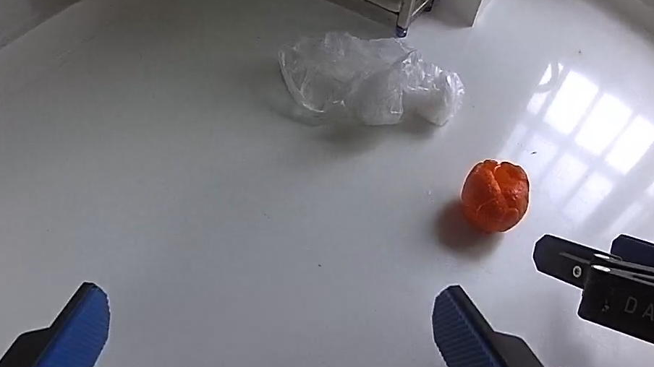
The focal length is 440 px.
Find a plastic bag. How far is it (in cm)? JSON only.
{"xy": [334, 74], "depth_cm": 30.6}
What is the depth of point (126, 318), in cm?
21.7
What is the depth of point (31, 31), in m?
0.316
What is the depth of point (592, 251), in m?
0.158
